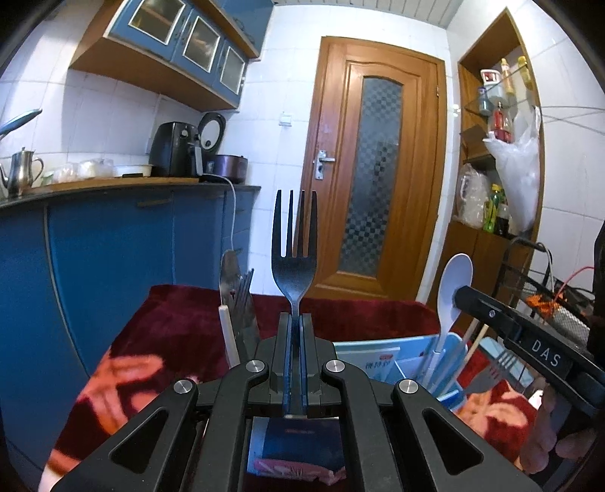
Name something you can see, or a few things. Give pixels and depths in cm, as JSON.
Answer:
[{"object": "fork", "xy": [294, 271], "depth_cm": 13.4}, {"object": "red patterned cloth", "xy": [125, 374], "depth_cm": 18.6}]

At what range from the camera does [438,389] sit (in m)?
0.166

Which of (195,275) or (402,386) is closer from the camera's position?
(402,386)

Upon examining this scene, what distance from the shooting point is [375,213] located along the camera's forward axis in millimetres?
1337

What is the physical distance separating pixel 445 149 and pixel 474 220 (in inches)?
20.49

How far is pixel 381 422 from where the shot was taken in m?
0.052

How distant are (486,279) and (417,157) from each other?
2.760 feet

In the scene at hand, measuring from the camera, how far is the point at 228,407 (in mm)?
57

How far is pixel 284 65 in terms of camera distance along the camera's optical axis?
1166mm

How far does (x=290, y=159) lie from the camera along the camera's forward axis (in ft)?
4.431

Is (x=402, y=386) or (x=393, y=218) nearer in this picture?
(x=402, y=386)

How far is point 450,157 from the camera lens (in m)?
1.134

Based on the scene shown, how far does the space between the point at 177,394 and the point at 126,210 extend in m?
0.640

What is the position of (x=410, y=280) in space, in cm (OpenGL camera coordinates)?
(73.7, -14.0, -139.0)

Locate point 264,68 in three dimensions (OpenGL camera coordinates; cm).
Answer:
(-22.8, 130.1, -119.1)

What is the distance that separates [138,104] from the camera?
79.8 cm

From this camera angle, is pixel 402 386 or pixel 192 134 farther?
pixel 192 134

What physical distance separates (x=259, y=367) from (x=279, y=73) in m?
1.692
